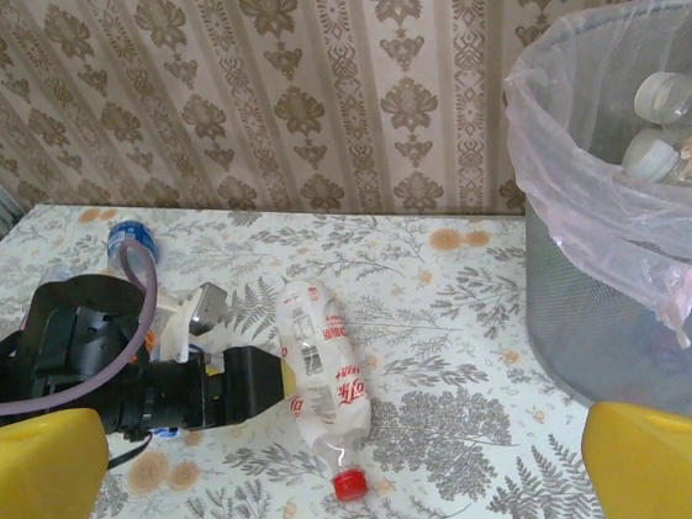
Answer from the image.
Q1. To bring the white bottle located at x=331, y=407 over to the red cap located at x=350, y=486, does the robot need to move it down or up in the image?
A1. down

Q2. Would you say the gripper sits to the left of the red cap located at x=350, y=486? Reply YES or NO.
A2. YES

